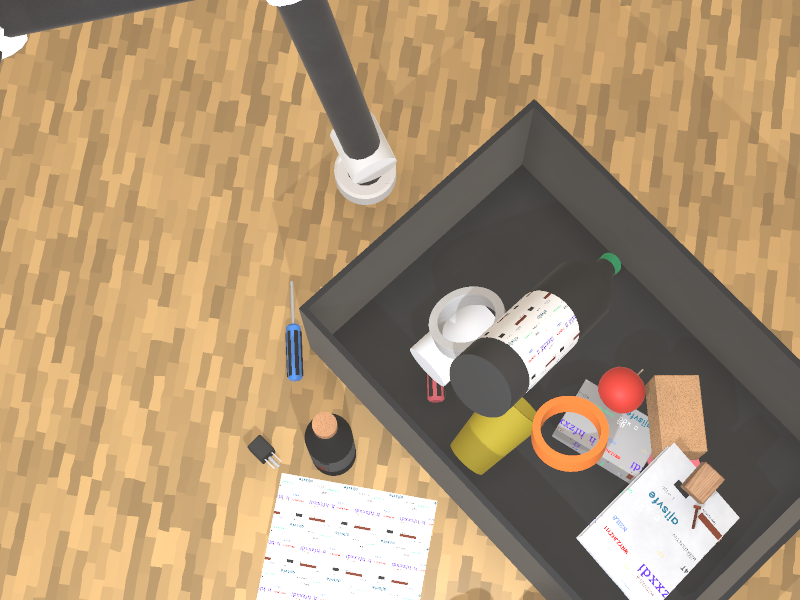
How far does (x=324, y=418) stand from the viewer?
1.835 meters

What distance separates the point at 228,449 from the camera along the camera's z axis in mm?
2059

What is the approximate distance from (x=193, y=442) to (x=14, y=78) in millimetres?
589

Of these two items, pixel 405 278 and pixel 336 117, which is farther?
pixel 405 278

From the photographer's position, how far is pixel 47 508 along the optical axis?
204.1cm

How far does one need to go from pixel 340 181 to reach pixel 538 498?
507mm

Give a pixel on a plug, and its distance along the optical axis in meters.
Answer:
(263, 451), 2.020 meters

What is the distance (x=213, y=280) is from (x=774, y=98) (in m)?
0.829

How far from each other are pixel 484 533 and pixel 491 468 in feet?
0.283

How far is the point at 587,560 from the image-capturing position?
2.017 meters

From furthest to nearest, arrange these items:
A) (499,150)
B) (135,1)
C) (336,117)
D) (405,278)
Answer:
1. (405,278)
2. (499,150)
3. (336,117)
4. (135,1)

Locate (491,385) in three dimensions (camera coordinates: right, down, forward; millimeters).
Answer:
(108, 101, 1812)

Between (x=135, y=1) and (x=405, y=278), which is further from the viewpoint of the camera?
(x=405, y=278)

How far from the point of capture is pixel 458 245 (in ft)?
6.970

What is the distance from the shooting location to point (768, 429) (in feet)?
6.753

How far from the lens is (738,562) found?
1964 mm

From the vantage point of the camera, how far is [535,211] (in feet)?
7.007

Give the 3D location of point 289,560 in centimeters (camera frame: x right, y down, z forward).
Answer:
(-14.5, 34.2, 202.2)
